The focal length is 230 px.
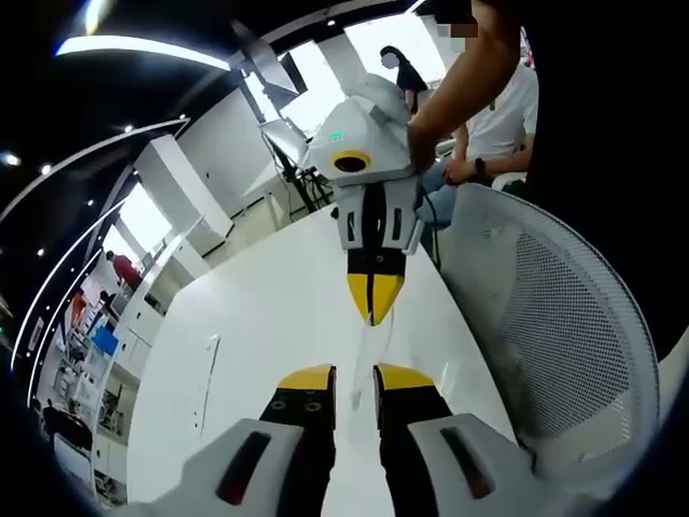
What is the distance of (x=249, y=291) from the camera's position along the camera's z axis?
64.9 centimetres

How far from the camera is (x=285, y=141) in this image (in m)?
0.841

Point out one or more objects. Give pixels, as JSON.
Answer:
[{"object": "white mesh backrest", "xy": [559, 323]}]

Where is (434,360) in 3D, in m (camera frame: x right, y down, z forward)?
(0.119, 0.145, 0.288)

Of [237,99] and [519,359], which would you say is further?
[237,99]

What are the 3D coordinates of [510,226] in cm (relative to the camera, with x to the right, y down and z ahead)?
(20.6, -4.2, 24.0)

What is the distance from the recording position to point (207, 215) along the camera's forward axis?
3.714m

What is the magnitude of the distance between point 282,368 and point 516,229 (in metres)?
0.451

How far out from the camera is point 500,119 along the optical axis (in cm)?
63.8

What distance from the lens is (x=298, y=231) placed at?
0.798 meters

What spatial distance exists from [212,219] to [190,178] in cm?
103.3

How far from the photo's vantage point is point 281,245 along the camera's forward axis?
77.7cm

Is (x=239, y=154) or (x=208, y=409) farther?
(x=239, y=154)

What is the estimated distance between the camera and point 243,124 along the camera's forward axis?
146.58 inches

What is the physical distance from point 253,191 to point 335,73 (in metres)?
3.366

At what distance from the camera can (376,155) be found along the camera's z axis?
0.492 feet

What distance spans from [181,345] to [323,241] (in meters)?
0.649
